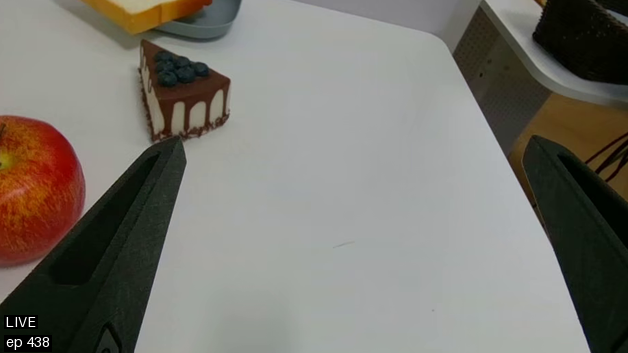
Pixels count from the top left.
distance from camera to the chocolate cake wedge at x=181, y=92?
13.5 in
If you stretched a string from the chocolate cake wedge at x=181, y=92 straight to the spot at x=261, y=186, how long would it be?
3.8 in
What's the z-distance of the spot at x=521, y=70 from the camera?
38.5 in
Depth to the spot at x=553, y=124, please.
84.0 in
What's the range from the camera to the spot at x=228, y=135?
15.3 in
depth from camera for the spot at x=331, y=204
14.3 in
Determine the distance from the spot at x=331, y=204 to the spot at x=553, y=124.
83.7 in
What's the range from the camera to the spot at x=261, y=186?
14.1 in
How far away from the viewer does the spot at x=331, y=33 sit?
22.7 in
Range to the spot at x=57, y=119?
13.8 in
